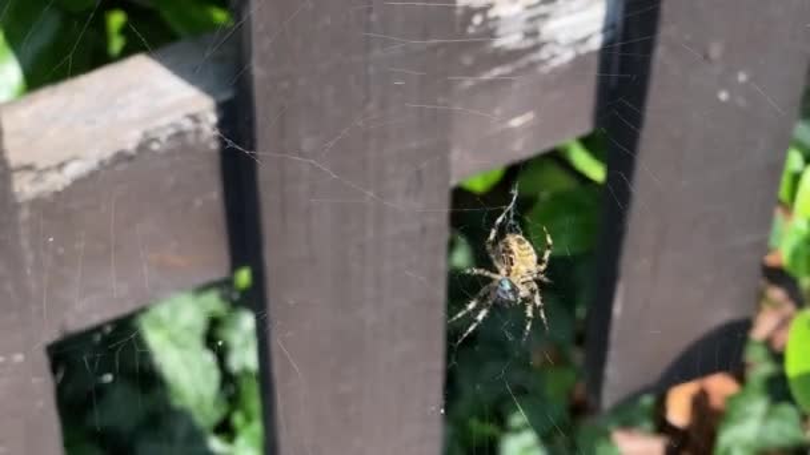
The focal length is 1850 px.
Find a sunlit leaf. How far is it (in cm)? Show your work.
Pixel: (239, 341)
Edge pixels: (235, 309), (243, 371)
Size in pixels = √((243 - 235)² + (371 - 309)²) = 63 px
Physical size ≈ 2.5 cm
Distance from the camera = focal length · physical size / size in pixels = 1850 · 2.5 / 63 = 73.4 cm
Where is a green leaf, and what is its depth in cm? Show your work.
Pixel: (187, 353)
Edge pixels: (175, 296), (203, 427)
Size in pixels = √((203 - 175)² + (427 - 296)²) = 134 px
Physical size ≈ 5.1 cm
Distance from the camera = focal length · physical size / size in pixels = 1850 · 5.1 / 134 = 70.4 cm
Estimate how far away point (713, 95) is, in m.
0.58
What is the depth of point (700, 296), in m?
0.62
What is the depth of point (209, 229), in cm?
52.8
